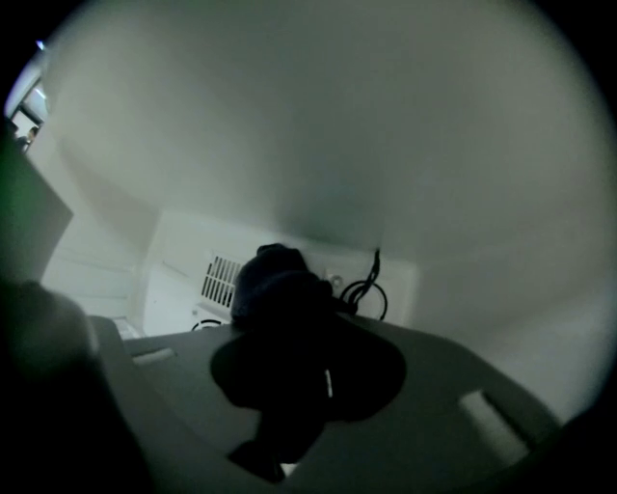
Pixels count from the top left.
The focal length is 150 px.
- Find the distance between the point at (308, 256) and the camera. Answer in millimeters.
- Roughly 133 mm from the viewpoint.
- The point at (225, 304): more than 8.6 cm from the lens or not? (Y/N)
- Y
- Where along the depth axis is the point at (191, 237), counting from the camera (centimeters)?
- That's 14.3 cm.
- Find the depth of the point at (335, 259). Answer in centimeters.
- Maybe 13.1 cm.
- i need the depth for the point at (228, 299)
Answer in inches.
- The depth is 5.0 in.
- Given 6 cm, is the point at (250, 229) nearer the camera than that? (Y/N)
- N
